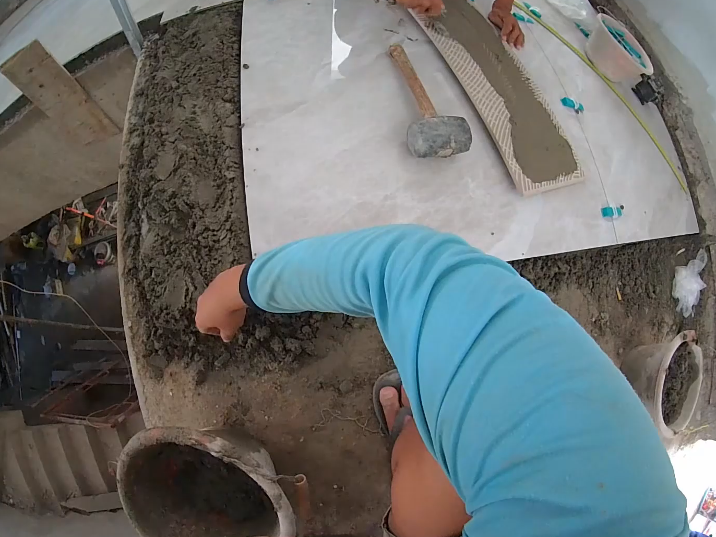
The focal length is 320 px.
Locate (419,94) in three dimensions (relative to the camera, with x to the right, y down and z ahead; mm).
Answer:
(113, -325, 526)

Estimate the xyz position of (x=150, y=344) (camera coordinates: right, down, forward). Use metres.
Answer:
(-0.390, 0.134, 0.500)

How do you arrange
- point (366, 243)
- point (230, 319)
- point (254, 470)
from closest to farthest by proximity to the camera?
point (366, 243) → point (254, 470) → point (230, 319)

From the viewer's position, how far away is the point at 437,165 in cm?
55.5

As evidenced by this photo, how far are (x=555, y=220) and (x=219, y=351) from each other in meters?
0.70

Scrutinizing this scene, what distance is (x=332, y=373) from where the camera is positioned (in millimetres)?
540

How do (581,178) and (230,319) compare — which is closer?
(230,319)

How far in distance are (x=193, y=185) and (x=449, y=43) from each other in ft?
2.01

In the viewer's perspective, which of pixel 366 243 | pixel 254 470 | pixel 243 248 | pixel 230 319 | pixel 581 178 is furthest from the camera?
pixel 581 178

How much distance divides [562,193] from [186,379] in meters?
0.83

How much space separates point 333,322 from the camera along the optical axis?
54.3 centimetres

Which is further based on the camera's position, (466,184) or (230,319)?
(466,184)

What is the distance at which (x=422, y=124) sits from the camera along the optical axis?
0.48 m

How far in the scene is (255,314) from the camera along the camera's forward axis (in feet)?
1.73

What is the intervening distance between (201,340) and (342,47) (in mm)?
647

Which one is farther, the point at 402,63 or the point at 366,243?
the point at 402,63

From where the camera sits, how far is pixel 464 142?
0.50 metres

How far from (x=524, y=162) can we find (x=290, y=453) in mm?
711

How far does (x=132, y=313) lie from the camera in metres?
0.52

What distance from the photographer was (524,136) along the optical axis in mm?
557

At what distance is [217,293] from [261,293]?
9.0 cm

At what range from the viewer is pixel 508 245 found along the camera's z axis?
54.6 cm

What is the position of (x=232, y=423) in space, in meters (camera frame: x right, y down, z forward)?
(-0.235, 0.282, 0.512)
